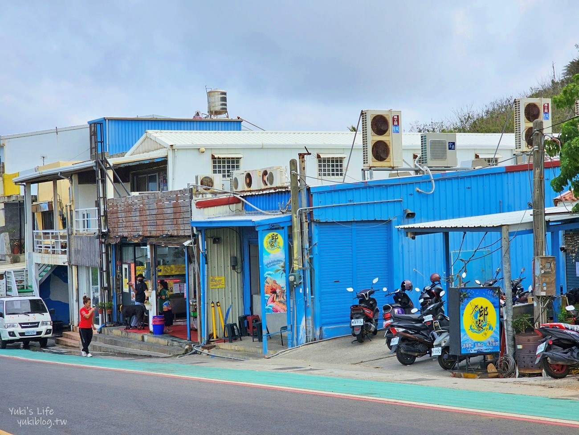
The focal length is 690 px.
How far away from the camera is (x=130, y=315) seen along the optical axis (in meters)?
24.3

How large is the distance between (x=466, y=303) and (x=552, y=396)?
2.89 meters

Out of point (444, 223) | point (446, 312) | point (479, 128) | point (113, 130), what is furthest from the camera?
point (479, 128)

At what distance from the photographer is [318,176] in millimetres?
25219

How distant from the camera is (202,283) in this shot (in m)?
19.0

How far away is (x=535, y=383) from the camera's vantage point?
35.5ft

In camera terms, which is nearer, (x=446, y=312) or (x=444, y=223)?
(x=444, y=223)

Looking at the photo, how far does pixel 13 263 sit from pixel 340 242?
27447 millimetres

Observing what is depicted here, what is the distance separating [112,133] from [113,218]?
788 centimetres

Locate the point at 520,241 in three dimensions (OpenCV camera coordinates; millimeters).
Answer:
(6181, 642, 18391)

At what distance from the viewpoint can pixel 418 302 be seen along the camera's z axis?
1791 cm

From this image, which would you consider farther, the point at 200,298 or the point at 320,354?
the point at 200,298

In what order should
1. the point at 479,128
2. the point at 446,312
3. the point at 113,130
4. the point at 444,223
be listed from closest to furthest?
the point at 444,223
the point at 446,312
the point at 113,130
the point at 479,128

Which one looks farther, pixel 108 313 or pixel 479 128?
pixel 479 128

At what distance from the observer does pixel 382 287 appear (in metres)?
17.7

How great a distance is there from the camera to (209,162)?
79.0 feet

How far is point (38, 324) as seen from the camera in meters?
25.7

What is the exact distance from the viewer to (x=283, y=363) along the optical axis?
1543 cm

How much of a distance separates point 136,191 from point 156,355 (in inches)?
397

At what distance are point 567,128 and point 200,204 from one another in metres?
10.1

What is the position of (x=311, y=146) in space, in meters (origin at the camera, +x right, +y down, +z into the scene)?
(0.81, -2.62, 25.27)

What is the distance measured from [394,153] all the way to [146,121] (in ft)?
58.5

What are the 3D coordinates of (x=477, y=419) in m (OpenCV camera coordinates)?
(2.18, 2.34, 7.98)
